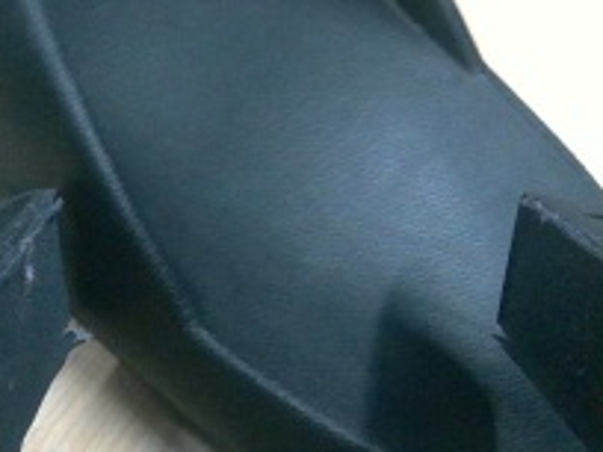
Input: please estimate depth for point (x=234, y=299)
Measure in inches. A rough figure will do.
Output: about 4in
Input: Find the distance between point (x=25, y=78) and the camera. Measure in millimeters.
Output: about 87mm
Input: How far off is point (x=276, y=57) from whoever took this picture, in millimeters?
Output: about 149mm
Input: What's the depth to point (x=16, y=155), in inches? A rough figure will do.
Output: about 4in
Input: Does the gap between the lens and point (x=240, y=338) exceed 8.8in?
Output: no
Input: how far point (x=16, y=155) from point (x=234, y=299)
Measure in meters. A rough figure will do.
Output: about 0.04m
